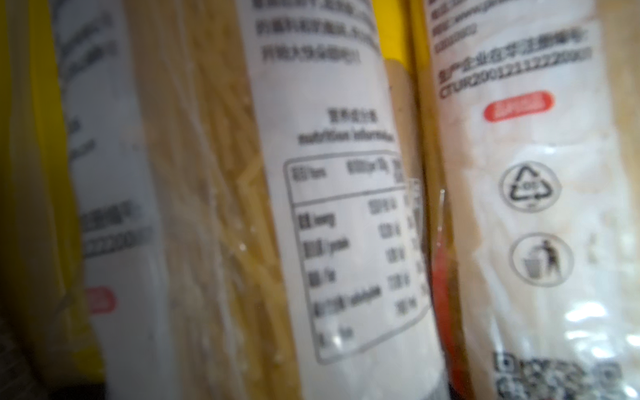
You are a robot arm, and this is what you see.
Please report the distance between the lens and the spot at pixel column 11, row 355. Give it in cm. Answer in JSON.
{"estimate_cm": 6.9}

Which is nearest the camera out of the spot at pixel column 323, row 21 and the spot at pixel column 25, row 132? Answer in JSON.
{"estimate": "spot at pixel column 323, row 21"}

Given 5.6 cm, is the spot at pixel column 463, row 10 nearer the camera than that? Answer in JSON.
{"estimate": false}

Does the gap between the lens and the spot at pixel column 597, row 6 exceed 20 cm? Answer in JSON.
{"estimate": false}

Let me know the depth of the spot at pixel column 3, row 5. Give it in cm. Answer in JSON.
{"estimate_cm": 7.7}

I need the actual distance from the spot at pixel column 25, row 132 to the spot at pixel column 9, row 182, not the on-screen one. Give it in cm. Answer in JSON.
{"estimate_cm": 1.4}

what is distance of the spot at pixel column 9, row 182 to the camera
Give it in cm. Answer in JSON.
{"estimate_cm": 7.3}

